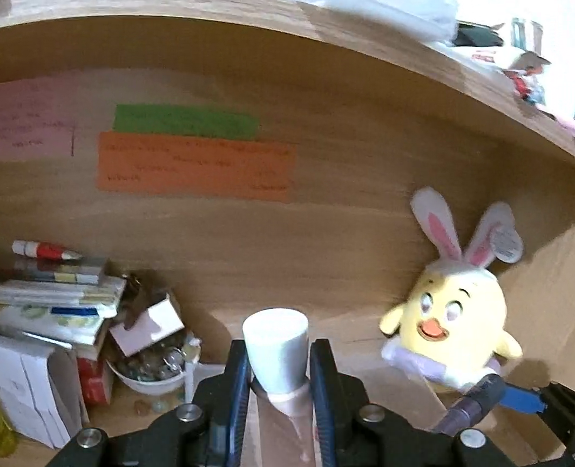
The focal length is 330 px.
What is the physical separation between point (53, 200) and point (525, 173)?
1.955 ft

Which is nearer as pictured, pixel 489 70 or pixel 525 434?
pixel 489 70

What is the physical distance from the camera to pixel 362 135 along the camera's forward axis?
36.9 cm

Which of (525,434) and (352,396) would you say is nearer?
(352,396)

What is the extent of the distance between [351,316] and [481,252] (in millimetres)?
210

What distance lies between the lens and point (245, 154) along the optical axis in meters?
0.340

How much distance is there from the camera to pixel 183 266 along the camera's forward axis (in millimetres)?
366

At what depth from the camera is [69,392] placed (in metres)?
0.232

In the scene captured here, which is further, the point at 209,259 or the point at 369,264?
the point at 369,264

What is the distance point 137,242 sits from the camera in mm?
339

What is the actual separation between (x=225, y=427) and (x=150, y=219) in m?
0.303

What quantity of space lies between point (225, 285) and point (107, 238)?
0.499 ft

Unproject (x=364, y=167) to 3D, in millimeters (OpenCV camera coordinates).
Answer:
(91, -80, 385)

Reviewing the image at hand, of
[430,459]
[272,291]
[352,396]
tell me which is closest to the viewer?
[430,459]

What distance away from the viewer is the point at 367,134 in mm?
370

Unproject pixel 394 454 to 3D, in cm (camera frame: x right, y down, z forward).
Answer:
(2.4, 4.8, 5.9)

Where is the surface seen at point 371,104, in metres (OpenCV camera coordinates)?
(0.097, -0.151, 0.356)

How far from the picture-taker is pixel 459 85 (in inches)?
5.26

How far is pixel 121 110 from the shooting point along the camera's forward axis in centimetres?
28.4

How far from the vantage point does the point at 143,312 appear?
0.969ft

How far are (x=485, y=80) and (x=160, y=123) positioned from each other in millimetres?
282

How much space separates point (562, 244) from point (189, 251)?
465mm

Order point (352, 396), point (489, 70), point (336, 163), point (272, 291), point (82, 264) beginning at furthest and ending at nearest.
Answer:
point (272, 291), point (336, 163), point (82, 264), point (489, 70), point (352, 396)
